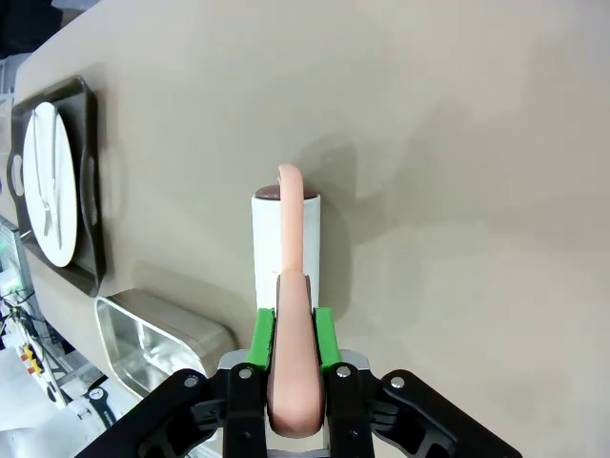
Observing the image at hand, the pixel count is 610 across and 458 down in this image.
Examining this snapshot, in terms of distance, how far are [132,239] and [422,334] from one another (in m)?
0.320

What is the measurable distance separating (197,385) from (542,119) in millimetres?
213

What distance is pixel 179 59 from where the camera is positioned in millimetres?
267

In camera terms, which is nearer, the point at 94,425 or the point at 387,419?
the point at 387,419

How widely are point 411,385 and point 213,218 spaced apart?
23.3 centimetres

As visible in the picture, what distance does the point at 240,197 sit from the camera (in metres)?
0.272

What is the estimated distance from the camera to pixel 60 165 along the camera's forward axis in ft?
1.254

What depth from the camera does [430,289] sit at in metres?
0.218

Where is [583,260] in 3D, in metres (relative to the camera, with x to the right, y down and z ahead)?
(0.170, 0.015, 0.164)

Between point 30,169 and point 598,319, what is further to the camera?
point 30,169

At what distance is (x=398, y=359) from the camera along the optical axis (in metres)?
0.241

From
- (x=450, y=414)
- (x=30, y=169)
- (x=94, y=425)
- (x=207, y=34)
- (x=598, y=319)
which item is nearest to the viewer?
(x=450, y=414)

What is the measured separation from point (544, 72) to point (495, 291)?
0.456 ft

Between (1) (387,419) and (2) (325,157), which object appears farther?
(2) (325,157)

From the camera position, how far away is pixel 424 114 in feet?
0.627

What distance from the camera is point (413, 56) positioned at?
0.184 meters

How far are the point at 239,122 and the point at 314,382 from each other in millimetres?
209

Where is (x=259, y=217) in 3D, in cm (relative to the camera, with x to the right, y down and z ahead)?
(-2.7, -1.1, 19.6)

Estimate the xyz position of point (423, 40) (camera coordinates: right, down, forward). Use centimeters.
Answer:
(7.1, -11.9, 17.8)

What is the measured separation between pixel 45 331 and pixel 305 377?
6.469ft

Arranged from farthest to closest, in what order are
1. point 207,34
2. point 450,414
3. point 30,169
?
point 30,169 > point 207,34 > point 450,414

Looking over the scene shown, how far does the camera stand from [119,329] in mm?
374

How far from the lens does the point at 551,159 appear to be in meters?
0.161
